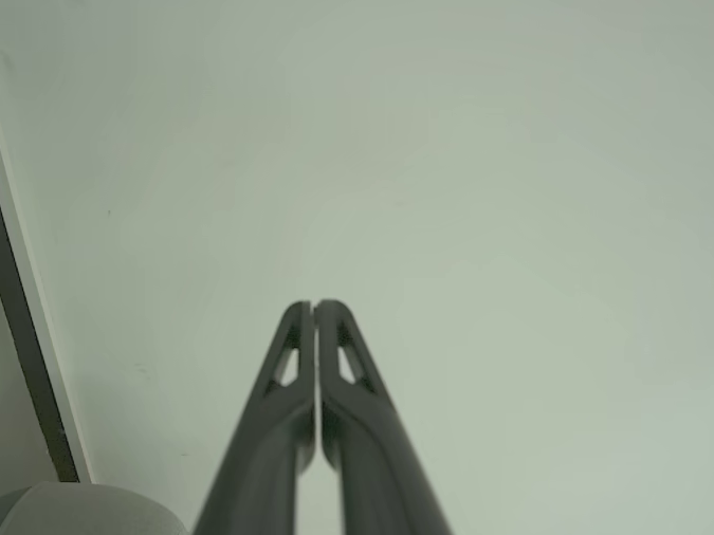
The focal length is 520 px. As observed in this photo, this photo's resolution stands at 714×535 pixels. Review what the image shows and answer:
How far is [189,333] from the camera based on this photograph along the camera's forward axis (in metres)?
0.82

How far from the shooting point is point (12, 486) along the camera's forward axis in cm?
80.6

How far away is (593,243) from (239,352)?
56.9 centimetres

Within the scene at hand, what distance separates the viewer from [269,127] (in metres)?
0.68

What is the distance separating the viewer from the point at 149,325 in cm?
80.6

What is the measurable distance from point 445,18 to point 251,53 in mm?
240

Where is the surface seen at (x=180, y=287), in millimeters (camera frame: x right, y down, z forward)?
(-271, 31, 778)

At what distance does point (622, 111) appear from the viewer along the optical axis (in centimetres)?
70.8

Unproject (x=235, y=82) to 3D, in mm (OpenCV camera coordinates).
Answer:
(-154, -236, 651)

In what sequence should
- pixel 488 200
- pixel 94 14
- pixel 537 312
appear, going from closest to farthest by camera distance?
1. pixel 94 14
2. pixel 488 200
3. pixel 537 312

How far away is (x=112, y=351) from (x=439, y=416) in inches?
22.63

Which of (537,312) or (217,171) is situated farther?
(537,312)

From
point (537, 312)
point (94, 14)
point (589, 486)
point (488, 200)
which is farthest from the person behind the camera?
point (589, 486)

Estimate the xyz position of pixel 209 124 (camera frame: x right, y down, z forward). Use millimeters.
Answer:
(-193, -190, 671)

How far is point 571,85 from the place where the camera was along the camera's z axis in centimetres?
68.8

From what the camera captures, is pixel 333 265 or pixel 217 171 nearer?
pixel 217 171

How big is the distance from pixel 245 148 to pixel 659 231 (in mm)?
605

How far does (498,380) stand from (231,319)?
461mm

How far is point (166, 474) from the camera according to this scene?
960mm

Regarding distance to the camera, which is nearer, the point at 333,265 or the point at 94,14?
the point at 94,14

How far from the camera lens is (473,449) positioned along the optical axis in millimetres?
972

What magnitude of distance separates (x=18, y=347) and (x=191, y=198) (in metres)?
0.41

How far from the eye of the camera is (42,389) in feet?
2.79
